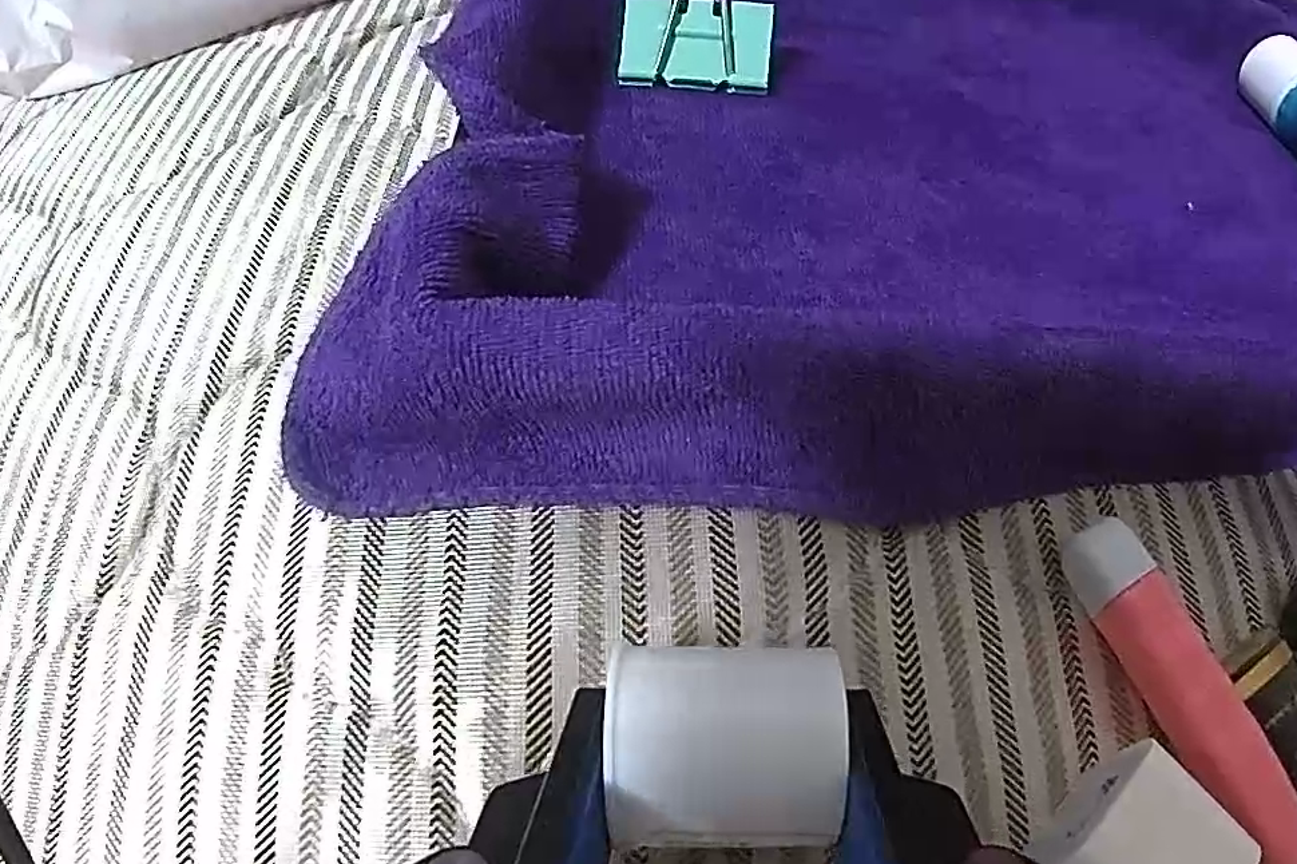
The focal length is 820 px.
Looking at the picture, what's the actual width of the white cylinder located at (x=722, y=749)? I need it in millimetres. 31
Compare the depth of the teal binder clip located at (x=685, y=43) and the striped bedcover located at (x=210, y=689); which is closer to the camera? striped bedcover
closer one? the white cylinder located at (x=722, y=749) / the purple cloth located at (x=1004, y=242) white cylinder
